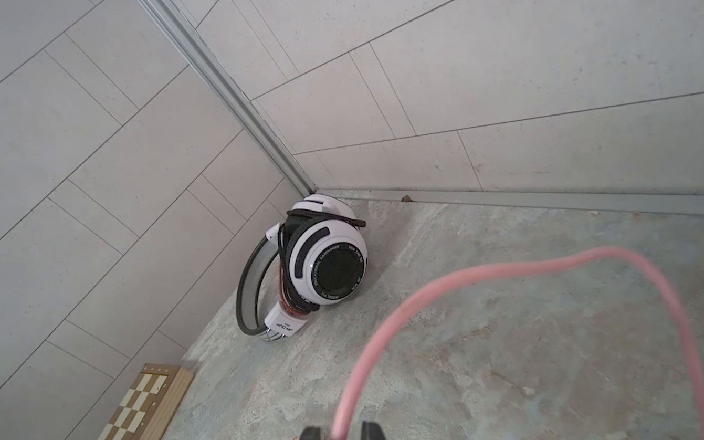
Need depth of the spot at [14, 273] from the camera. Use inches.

19.7 in

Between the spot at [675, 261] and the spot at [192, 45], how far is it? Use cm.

68.5 cm

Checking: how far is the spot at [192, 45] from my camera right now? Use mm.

609 mm

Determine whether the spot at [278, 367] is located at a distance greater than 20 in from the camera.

no

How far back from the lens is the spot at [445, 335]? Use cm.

32.8 cm

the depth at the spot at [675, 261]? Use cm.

26.5 cm

